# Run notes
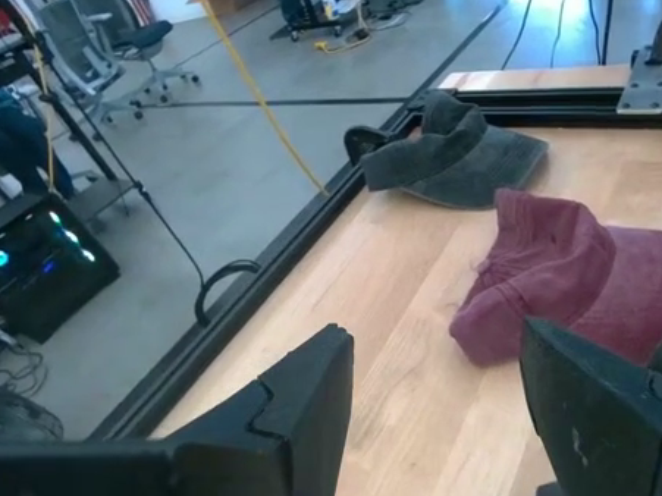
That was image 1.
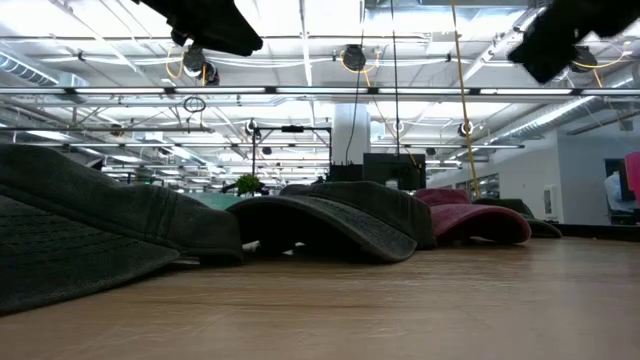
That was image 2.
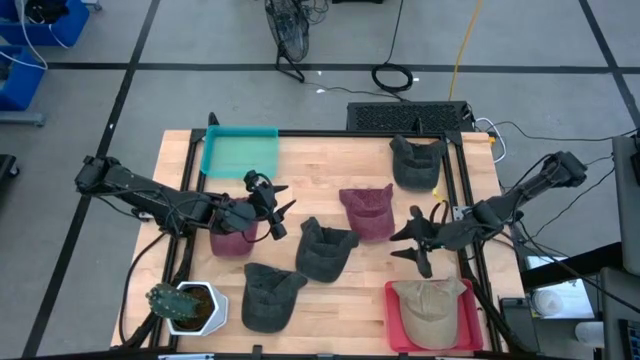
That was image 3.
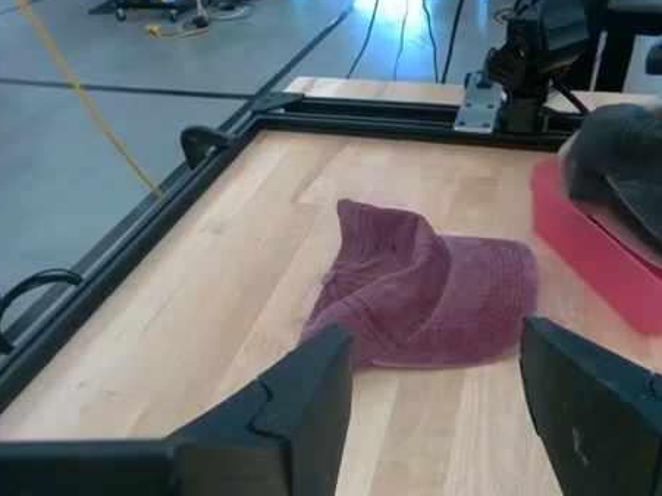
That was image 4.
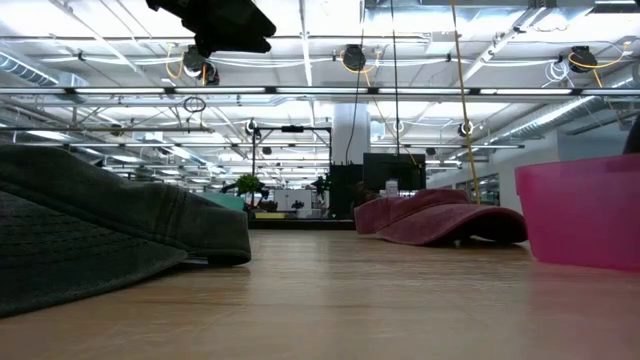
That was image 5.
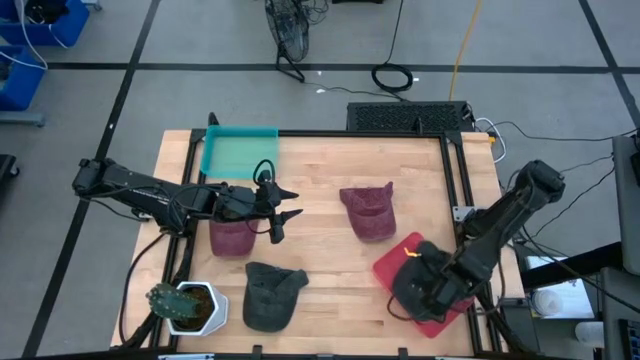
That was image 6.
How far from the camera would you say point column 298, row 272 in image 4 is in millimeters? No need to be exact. 473 mm.
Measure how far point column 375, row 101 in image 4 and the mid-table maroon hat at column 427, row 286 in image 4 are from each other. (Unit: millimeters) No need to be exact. 397 mm.
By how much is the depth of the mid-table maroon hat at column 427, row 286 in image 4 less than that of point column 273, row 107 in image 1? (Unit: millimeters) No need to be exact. 3239 mm.
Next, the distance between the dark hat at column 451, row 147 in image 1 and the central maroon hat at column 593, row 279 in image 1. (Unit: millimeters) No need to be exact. 248 mm.
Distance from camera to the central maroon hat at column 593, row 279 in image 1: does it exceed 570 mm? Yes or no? No.
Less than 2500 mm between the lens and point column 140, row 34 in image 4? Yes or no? No.
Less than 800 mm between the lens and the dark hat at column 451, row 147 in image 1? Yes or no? Yes.
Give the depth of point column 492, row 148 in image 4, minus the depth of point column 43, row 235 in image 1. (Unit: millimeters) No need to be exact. -1612 mm.
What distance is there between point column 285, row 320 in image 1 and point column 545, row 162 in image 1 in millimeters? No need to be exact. 350 mm.
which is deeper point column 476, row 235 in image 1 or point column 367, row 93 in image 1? Point column 367, row 93 in image 1.
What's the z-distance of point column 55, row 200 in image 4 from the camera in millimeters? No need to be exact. 2338 mm.
